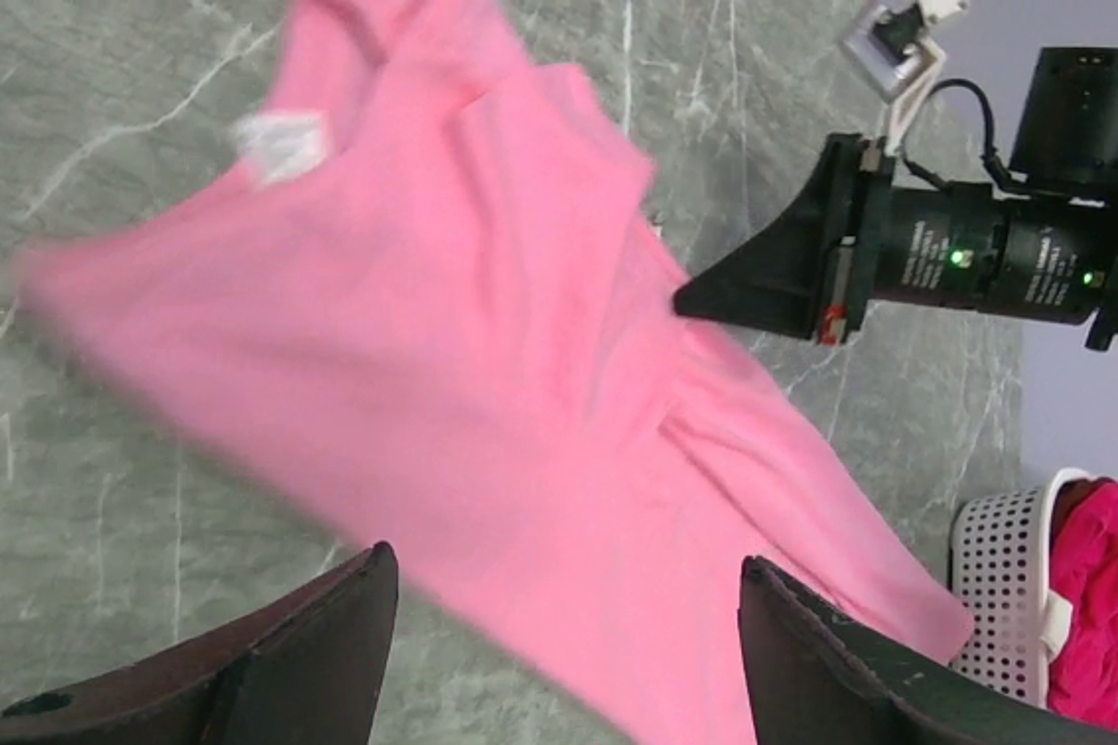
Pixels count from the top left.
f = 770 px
Measured across, the white care label comes to 33 mm.
Comparing how far the white care label and the white perforated container are from the camera, the nearer is the white care label.
